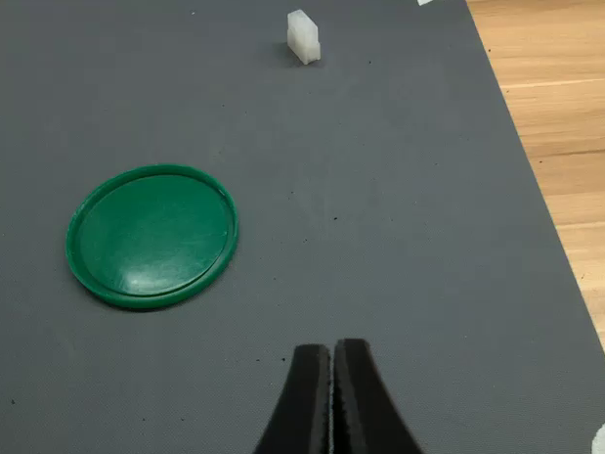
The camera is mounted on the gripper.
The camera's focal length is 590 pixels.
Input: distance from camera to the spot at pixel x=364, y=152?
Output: about 0.340m
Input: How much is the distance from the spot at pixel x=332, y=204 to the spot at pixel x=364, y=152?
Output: about 0.042m
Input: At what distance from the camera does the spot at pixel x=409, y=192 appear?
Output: about 0.321m
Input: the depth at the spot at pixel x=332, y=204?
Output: about 0.319m
